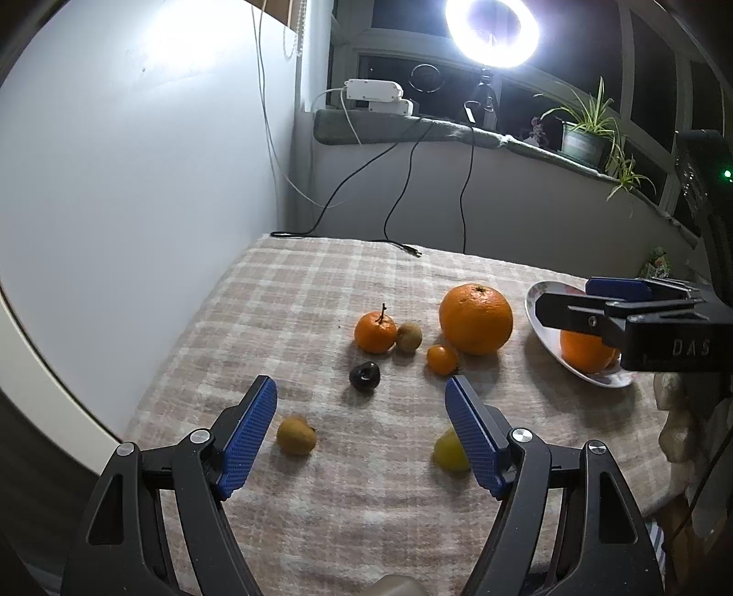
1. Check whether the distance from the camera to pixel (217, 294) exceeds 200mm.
Yes.
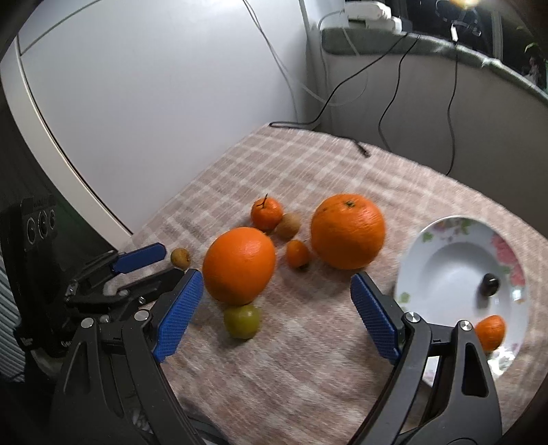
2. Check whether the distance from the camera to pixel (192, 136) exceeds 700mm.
No.
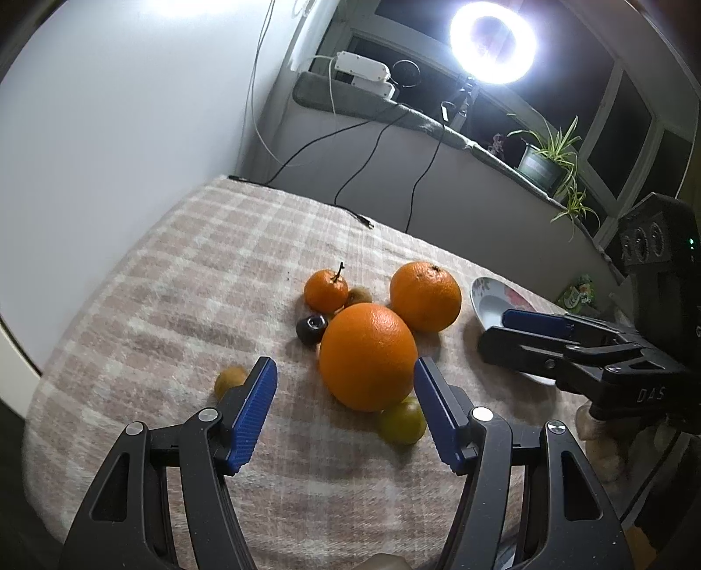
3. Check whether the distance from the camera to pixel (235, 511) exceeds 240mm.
No.
